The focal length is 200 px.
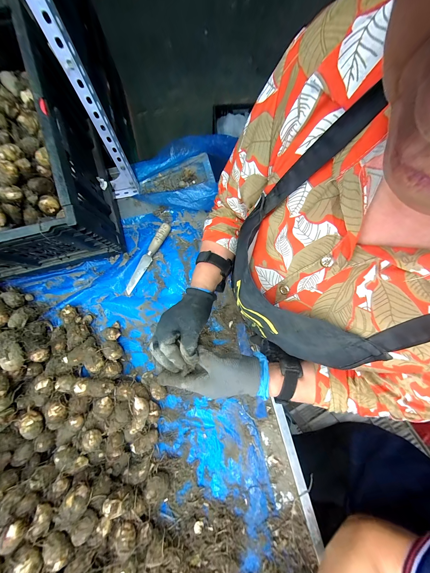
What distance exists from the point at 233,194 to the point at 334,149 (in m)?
0.179

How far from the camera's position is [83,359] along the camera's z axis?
45.2 cm

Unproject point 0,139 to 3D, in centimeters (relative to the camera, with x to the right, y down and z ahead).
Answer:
(-42.5, -29.2, 39.9)

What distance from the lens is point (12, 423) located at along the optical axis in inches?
16.35

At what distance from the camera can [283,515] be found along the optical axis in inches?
16.95

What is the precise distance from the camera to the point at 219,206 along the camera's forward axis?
0.368 meters

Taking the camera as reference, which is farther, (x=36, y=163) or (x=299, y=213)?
(x=36, y=163)

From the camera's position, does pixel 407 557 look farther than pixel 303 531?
No

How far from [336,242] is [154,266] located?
443 millimetres

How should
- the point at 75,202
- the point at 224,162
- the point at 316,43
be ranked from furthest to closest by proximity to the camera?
the point at 224,162 > the point at 75,202 > the point at 316,43

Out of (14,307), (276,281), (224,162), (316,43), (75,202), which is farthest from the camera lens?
(224,162)

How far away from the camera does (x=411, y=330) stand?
16.7cm

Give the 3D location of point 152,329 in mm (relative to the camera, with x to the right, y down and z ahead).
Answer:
(-158, 109, 508)

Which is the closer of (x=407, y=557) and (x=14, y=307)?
(x=407, y=557)

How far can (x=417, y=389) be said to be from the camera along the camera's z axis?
0.717 ft

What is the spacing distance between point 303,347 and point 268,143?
0.800 feet

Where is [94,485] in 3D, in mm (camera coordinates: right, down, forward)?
(-226, 375, 380)

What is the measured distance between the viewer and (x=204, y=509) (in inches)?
16.98

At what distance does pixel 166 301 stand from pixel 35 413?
351 millimetres

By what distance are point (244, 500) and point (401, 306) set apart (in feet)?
1.737

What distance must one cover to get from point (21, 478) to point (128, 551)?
24.3cm

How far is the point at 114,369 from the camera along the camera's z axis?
46.2 cm

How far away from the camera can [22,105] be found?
436 millimetres
